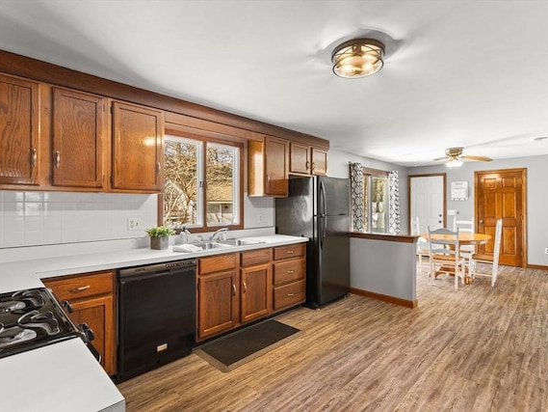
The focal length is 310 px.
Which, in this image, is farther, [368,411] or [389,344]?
[389,344]

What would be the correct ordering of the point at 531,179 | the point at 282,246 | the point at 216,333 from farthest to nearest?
the point at 531,179 → the point at 282,246 → the point at 216,333

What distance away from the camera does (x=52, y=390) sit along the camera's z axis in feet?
2.46

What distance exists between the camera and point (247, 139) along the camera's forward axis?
364 cm

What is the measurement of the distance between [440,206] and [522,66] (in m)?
5.51

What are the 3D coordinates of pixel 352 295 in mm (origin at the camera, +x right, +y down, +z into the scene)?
(1120, 1266, 4296)

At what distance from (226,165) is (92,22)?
221cm

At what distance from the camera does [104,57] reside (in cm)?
209

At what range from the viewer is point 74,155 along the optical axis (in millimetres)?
2314

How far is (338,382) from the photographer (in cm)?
226

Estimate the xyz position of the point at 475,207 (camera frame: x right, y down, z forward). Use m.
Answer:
(4.40, 0.04, 6.55)

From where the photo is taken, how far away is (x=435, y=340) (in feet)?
9.60

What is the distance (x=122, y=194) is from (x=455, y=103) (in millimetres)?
3262

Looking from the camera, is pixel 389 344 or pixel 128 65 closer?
pixel 128 65

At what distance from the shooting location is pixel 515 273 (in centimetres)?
554

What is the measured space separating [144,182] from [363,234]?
2871 mm

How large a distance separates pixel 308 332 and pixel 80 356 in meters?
2.53

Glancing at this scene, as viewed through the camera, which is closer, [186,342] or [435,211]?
[186,342]

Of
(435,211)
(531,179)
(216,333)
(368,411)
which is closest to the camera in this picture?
(368,411)

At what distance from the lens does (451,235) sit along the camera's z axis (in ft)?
16.3

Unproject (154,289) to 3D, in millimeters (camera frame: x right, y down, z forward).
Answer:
(-927, 652, 2413)

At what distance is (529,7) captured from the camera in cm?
149

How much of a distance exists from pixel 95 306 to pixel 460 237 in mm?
5103
